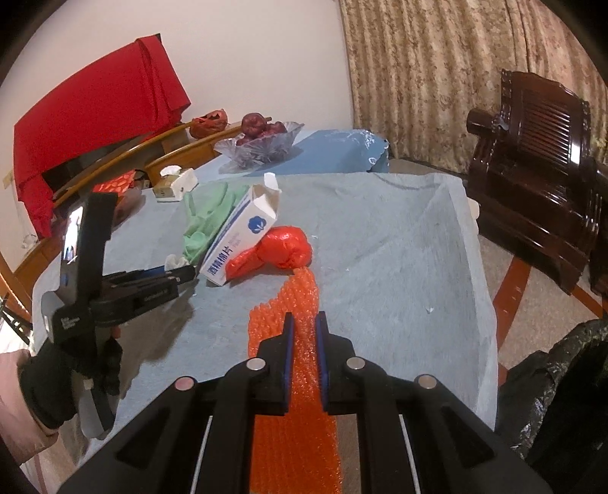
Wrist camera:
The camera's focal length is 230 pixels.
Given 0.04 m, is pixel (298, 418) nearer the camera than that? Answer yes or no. no
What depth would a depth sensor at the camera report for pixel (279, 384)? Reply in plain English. The range from the camera to pixel (279, 384) is 0.069 m.
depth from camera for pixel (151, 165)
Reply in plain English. The camera sees pixel (151, 165) at a depth of 0.987 m.
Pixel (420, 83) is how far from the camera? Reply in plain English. The camera's distance to pixel (420, 83) comes out to 1.359 m.
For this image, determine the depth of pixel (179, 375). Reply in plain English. From the lens, pixel (179, 375) is about 0.168 m away.
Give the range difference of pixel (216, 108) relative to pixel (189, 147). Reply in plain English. Pixel (216, 108) sits deeper in the scene than pixel (189, 147), by 0.272 m.
